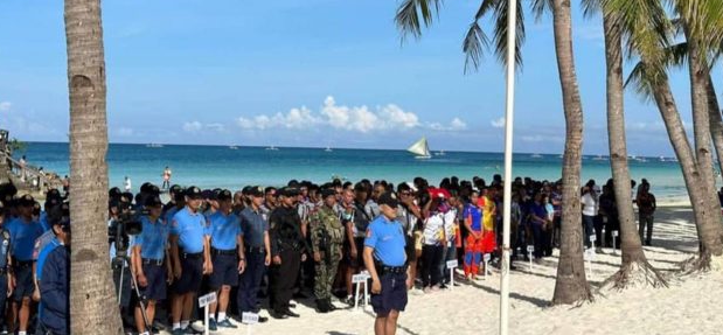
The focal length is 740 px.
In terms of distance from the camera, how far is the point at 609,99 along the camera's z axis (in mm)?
11983

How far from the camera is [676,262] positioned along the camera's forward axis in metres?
16.2

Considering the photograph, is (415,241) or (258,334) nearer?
(258,334)

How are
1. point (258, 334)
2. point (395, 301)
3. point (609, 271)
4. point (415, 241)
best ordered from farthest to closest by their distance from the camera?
1. point (609, 271)
2. point (415, 241)
3. point (258, 334)
4. point (395, 301)

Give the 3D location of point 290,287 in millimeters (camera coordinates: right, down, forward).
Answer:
(-1026, 1733, 10642)

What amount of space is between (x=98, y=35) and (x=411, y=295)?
761 centimetres

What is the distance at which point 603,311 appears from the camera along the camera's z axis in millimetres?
10574

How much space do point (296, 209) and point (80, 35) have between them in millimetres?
5136

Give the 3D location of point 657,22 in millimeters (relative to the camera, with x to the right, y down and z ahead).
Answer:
(4905, -2404, 12285)

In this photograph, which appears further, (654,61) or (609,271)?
(609,271)

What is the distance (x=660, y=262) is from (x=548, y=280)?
3.76 meters

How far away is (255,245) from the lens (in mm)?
10253

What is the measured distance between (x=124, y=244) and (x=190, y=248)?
164 cm

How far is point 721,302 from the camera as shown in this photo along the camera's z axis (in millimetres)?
10935

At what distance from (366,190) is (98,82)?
6.46 meters

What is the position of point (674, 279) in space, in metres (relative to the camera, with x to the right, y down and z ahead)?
(5.33, 1.91, 12.59)

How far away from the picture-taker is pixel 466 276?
13.9 metres

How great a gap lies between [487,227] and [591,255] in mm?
1978

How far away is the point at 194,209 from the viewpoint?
9340 millimetres

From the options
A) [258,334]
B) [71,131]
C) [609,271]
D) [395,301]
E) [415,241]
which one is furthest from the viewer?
[609,271]

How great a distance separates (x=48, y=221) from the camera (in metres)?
9.11

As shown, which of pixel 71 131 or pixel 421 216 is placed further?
pixel 421 216

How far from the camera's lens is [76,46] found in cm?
619
